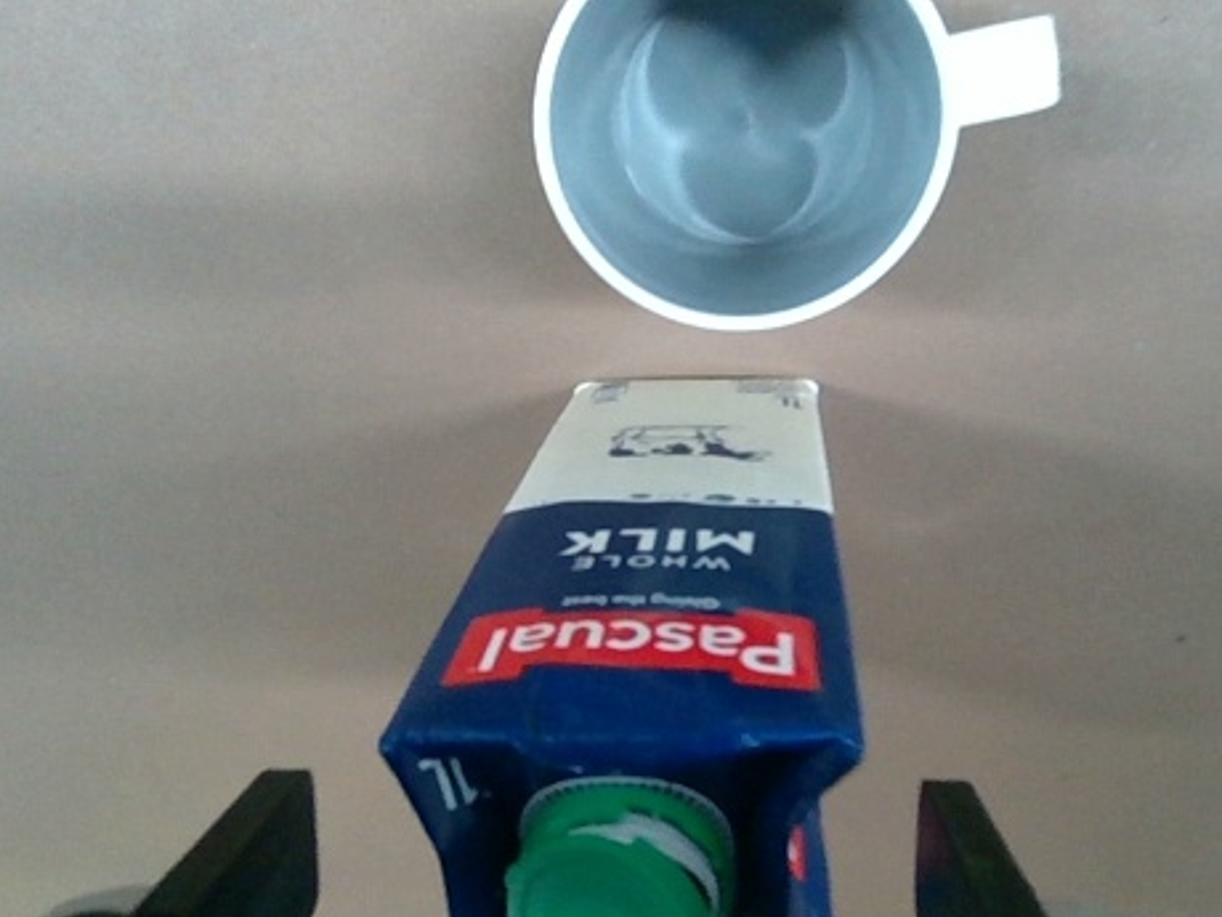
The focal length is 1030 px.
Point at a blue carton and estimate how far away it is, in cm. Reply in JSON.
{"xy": [630, 695], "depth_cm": 13.9}
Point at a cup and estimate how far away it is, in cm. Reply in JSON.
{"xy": [755, 91], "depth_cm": 28.5}
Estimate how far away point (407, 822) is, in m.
0.38
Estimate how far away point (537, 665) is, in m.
0.15
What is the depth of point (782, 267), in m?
0.26
